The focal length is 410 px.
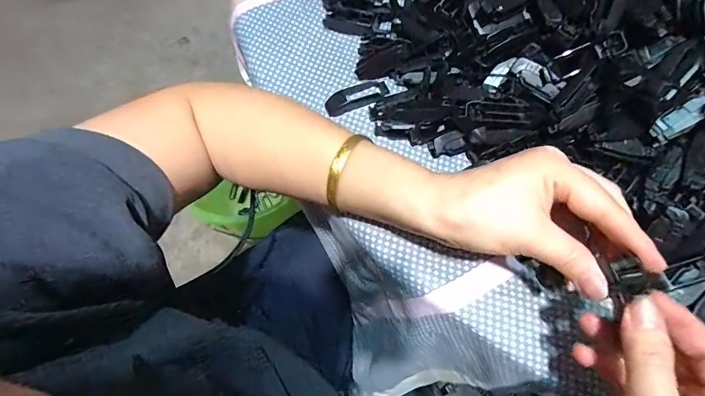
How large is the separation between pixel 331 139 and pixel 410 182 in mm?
74

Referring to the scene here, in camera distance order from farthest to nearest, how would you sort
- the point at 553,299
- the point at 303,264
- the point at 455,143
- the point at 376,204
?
the point at 303,264 > the point at 455,143 > the point at 553,299 > the point at 376,204

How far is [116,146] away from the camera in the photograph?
0.251m

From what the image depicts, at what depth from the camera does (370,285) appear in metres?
0.380

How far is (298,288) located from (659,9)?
48.3cm

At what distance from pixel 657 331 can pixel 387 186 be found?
154 mm

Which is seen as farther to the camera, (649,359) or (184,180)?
(184,180)

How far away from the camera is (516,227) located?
209mm

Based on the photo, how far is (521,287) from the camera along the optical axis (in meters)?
0.289

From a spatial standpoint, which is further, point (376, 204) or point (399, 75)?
point (399, 75)

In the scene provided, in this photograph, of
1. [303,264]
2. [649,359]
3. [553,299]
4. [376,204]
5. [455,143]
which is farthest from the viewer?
[303,264]

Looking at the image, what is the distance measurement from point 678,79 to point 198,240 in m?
1.111

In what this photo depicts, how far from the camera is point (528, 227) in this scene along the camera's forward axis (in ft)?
0.685

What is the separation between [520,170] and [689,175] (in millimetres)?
138

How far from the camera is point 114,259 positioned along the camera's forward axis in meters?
0.239

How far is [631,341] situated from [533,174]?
0.301 feet

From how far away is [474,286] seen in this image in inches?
11.42

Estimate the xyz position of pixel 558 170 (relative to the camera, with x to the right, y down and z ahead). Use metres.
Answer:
(0.109, -0.014, 0.209)

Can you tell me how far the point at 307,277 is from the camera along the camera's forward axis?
0.564m

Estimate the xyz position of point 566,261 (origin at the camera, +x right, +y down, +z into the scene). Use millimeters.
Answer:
(114, 34, 211)

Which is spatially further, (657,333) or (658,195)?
(658,195)

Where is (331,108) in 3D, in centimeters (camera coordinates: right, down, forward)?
(-1.7, -7.7, 34.9)

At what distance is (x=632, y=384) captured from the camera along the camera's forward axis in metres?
0.184
